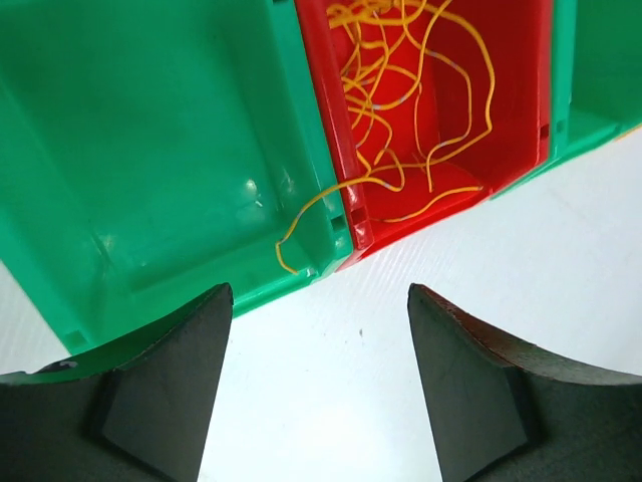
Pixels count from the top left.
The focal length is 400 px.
Input: Determine whether the green tray @ (164,148) is within 20 cm of the end-effector fingertips. (Y/N)
Output: Y
Input: What forward advance puts the fingertips level with the red tray @ (514,27)? Use a full sentence.
Output: Moving straight along its axis, the tool tip reaches the level of the red tray @ (514,27) after 11.7 cm.
Input: how far left or right do the fingers have to go to be in line with the red tray @ (514,27)
Use a full sentence.
Output: The lateral move that lines the hand up with the red tray @ (514,27) is 9.2 cm to the right.
